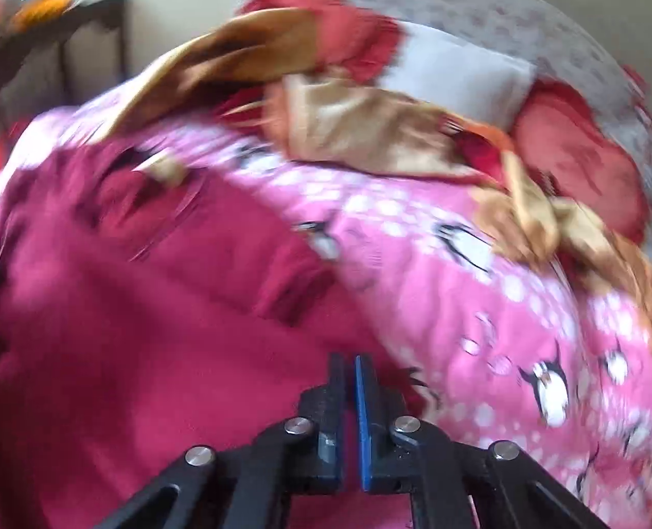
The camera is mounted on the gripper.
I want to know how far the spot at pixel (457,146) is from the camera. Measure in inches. 12.4
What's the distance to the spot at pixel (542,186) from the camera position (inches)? 13.7
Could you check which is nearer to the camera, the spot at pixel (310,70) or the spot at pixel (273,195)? spot at pixel (273,195)
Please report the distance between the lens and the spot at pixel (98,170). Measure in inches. 8.3
